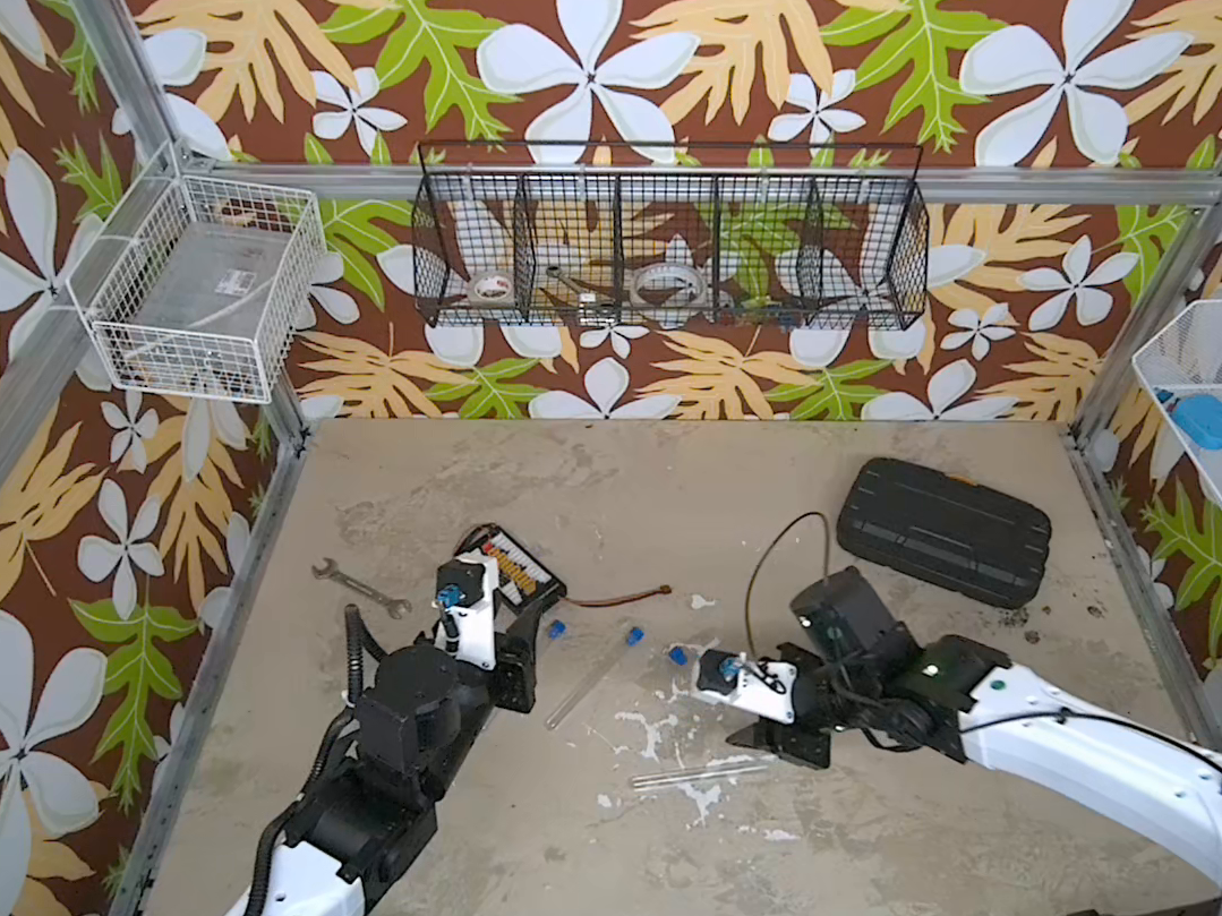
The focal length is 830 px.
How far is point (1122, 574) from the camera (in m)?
1.098
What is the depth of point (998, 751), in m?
0.571
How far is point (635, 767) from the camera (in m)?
0.913
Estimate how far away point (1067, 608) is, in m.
1.036
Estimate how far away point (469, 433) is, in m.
1.236
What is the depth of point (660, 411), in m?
1.262
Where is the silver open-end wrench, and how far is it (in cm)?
(393, 606), 103.1 cm
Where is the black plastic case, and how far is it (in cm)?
(903, 519), 105.0 cm
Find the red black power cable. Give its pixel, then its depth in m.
(667, 588), 1.048 m
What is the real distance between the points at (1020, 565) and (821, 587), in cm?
43.9
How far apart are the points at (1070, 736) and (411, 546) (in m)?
0.818
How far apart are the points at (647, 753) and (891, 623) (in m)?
0.370
